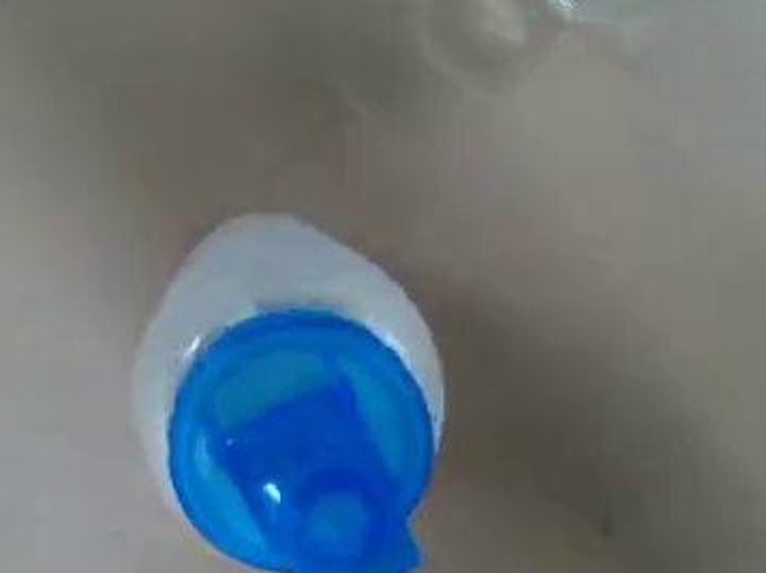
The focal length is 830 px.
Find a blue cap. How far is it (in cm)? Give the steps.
Location: (300, 426)
Edge pixels: (282, 572), (320, 310)
Apparent span = √((320 − 282)² + (572 − 310)²) = 265 px
True span ≈ 6.1 cm
Depth = focal length × true span / apparent span = 830 × 6.1 / 265 = 19.1 cm
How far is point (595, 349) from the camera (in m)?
0.446
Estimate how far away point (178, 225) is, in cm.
41.5
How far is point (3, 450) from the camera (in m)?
0.434
